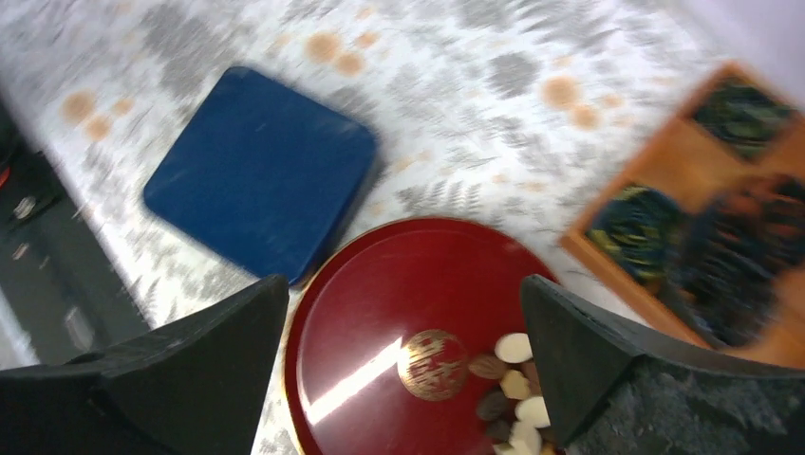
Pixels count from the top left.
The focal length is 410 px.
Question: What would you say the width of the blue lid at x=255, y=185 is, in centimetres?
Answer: 18.8

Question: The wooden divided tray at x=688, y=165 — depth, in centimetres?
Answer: 43.4

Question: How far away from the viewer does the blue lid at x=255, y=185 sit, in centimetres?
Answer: 39.9

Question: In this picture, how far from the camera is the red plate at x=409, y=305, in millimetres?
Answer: 431

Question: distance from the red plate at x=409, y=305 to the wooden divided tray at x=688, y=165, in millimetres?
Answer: 333

